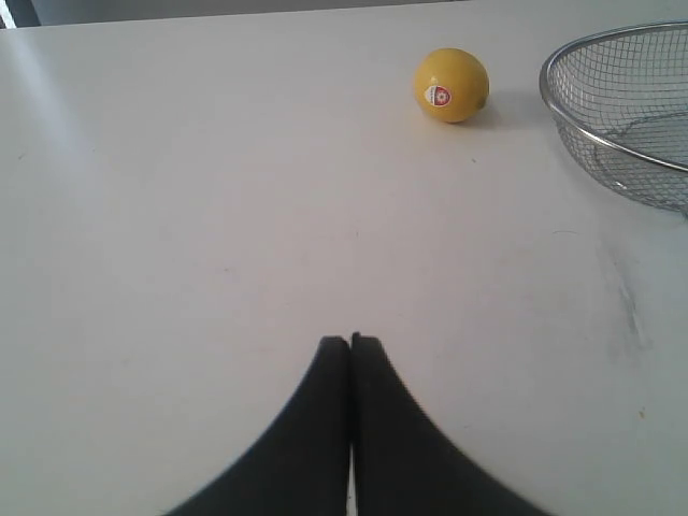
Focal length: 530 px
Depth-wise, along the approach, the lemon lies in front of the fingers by 13 inches.
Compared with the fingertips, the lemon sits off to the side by 3 inches to the right.
